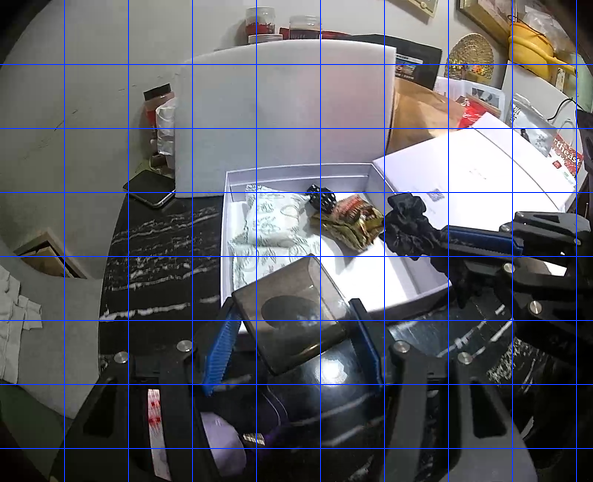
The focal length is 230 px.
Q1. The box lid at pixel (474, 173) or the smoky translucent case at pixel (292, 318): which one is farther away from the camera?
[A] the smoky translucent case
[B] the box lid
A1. B

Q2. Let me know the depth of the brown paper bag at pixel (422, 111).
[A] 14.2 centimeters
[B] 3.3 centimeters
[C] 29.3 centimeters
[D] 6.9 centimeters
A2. C

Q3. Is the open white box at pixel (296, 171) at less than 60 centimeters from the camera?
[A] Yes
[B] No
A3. A

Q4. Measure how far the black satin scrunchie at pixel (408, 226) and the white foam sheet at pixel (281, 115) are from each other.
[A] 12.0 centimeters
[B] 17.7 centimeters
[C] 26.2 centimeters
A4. C

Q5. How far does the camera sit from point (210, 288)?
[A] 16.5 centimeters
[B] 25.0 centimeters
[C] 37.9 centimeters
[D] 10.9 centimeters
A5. B

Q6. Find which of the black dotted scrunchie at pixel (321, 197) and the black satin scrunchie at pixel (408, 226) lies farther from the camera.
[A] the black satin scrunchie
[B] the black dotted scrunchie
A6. B

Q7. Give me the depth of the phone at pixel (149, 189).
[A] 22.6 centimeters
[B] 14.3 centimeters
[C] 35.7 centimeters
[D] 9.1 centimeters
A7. C

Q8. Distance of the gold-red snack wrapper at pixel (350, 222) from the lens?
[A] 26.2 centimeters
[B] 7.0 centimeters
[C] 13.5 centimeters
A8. A

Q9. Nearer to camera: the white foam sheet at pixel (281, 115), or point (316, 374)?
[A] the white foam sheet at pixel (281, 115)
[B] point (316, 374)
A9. B

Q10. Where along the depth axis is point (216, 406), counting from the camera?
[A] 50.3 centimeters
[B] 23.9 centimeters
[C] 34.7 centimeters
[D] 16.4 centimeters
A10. D

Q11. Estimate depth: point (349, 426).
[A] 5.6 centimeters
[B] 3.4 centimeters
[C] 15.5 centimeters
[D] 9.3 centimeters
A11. C

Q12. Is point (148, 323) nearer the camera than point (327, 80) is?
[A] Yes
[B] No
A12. A

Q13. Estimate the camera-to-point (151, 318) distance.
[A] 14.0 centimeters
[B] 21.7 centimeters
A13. B

